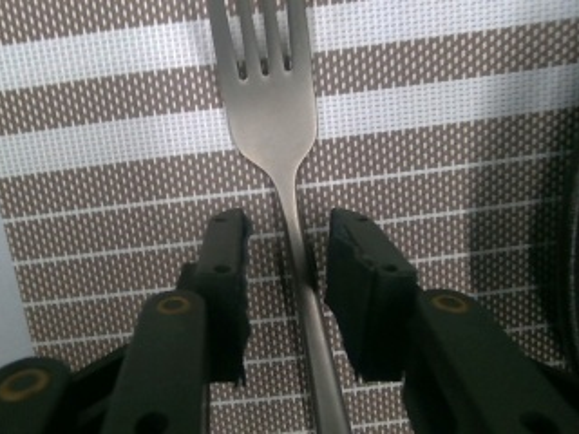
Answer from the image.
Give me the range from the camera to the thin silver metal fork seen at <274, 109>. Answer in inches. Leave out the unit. 4.1
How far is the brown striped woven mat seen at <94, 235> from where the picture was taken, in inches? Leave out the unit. 4.3
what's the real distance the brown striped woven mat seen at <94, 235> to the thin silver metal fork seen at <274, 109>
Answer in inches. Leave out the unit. 2.4
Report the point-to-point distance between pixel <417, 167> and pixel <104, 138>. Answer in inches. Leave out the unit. 3.4
